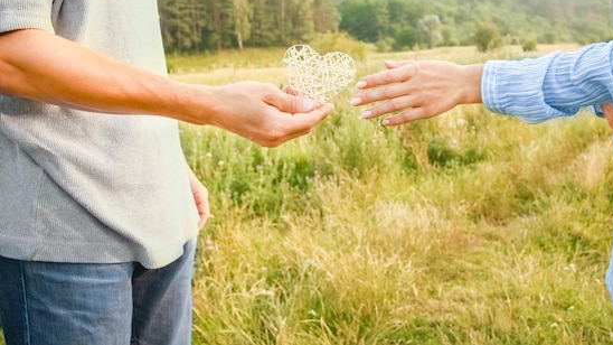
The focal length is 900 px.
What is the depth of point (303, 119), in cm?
107.9
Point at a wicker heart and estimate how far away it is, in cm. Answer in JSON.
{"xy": [317, 72], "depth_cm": 123.1}
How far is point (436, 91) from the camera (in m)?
1.18
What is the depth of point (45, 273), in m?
1.00
